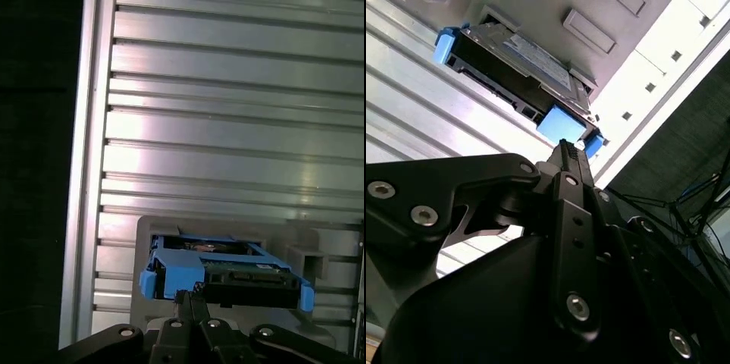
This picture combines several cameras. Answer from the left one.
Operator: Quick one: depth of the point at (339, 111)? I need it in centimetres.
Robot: roughly 36.9 cm
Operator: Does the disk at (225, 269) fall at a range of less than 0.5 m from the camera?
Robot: yes
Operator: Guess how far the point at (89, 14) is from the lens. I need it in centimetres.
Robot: roughly 34.8 cm
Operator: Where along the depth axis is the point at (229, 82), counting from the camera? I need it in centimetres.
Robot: roughly 36.1 cm
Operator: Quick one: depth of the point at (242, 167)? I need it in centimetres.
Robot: roughly 36.3 cm
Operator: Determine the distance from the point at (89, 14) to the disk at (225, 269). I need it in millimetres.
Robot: roughly 325 mm
